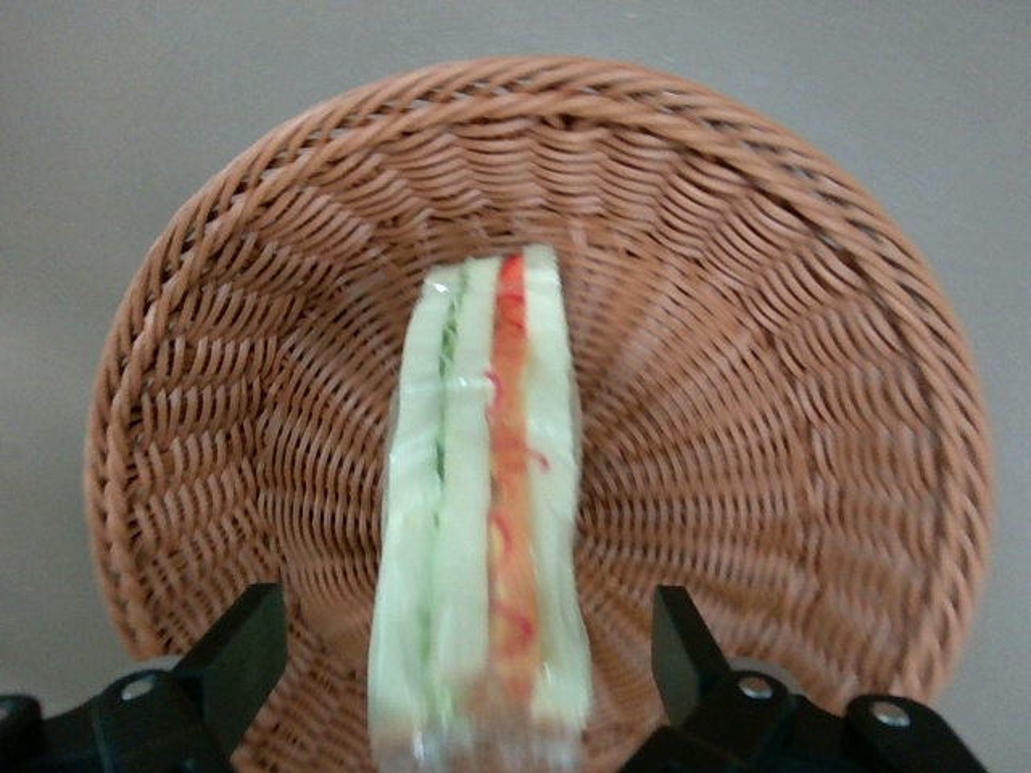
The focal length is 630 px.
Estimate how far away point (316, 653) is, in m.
0.261
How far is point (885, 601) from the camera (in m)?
0.212
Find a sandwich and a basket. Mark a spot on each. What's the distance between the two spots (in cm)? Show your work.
Sandwich: pixel (479, 482), depth ≈ 15.5 cm
Basket: pixel (772, 371), depth ≈ 22.6 cm
Difference in the image plane ≈ 10.6 cm
Depth difference = 22.6 − 15.5 = 7.1 cm
Distance = √(difference in the image plane² + depth difference²) = √(10.6² + 7.1²) = 12.8 cm
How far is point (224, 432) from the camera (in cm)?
23.7
